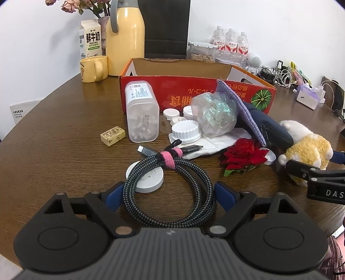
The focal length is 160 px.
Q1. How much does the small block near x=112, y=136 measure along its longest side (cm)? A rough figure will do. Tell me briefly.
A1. I make the small block near x=112, y=136 about 4 cm.

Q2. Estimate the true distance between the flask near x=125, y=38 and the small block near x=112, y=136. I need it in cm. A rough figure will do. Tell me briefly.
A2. Best guess: 39 cm.

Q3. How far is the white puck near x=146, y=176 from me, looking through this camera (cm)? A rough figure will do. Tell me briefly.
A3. Maybe 17 cm.

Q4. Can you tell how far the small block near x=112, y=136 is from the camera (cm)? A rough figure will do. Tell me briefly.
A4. I'd estimate 21 cm.

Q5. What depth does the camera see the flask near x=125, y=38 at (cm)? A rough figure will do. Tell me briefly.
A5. Somewhere near 42 cm.

